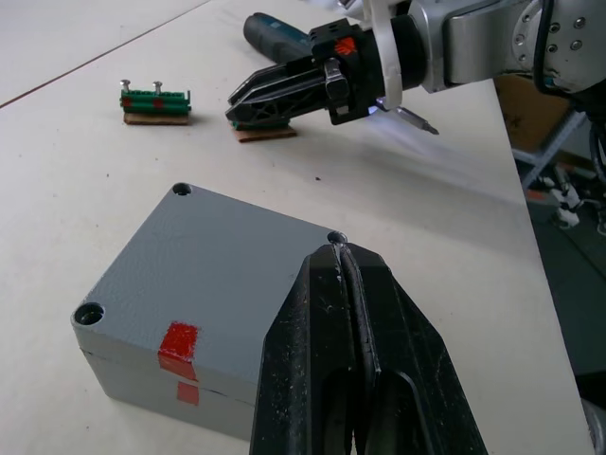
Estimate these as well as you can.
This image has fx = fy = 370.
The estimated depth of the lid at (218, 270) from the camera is 12.9 centimeters.
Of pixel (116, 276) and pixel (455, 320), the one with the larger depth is pixel (455, 320).
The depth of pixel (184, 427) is 14.3 centimeters.
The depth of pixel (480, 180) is 31.4 centimeters.
